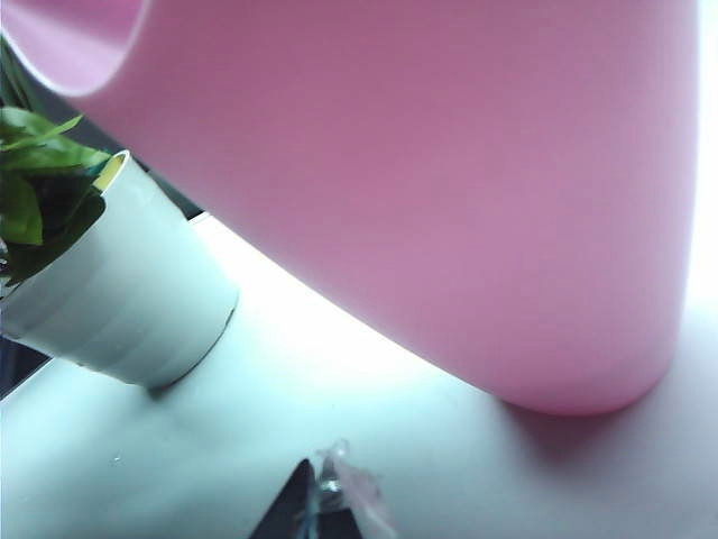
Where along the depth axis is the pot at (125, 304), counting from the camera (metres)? 0.344
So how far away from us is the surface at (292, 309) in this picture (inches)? 14.3
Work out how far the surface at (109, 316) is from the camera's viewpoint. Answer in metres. 0.339
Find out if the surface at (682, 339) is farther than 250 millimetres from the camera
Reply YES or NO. NO
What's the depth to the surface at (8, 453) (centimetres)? 52.4
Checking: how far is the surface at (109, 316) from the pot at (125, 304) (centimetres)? 1.2
